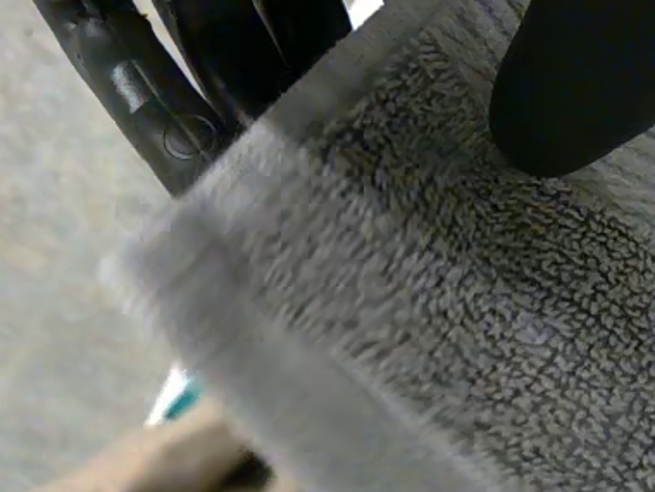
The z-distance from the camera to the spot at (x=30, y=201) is 0.52 m.
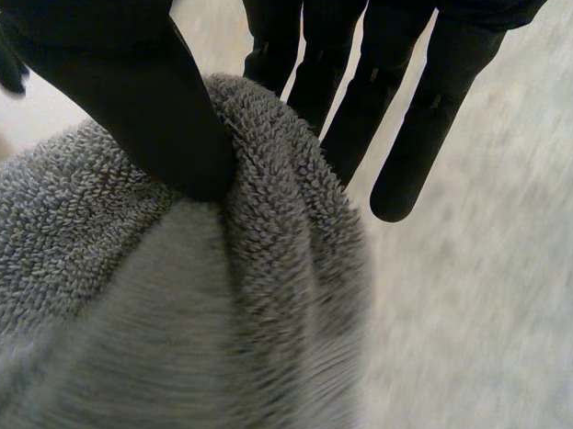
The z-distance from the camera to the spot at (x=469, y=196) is 0.51 m.
